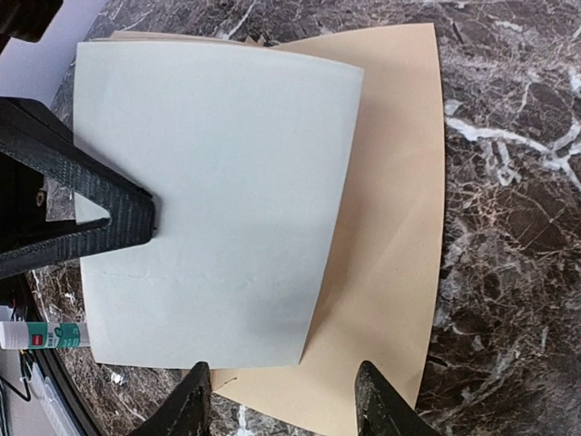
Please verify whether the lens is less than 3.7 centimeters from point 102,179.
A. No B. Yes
A
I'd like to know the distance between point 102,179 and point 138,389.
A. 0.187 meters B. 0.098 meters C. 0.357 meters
A
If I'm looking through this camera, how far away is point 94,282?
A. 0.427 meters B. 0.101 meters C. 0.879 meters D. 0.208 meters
B
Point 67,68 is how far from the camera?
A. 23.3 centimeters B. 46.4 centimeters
B
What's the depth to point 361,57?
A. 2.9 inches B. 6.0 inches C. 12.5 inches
B
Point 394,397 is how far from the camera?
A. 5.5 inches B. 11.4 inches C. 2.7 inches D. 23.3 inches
C
